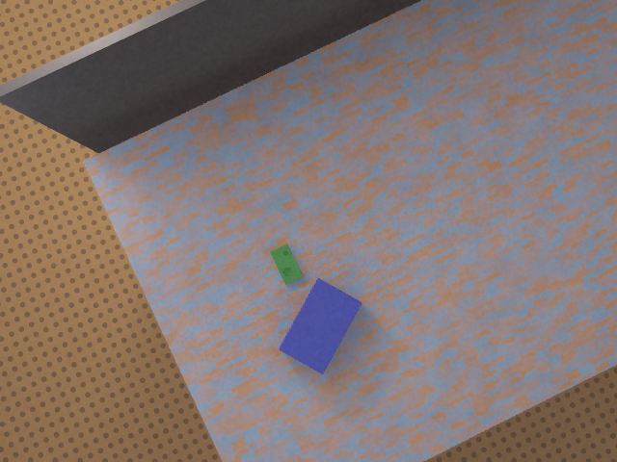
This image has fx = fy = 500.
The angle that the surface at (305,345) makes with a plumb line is 90 deg.
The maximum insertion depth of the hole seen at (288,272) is 6 millimetres.
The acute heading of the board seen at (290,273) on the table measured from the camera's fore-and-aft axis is 25 deg.
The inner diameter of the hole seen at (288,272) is 23 millimetres.
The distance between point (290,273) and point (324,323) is 145 millimetres.
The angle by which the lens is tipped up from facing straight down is 4 deg.
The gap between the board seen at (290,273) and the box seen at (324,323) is 32 millimetres.
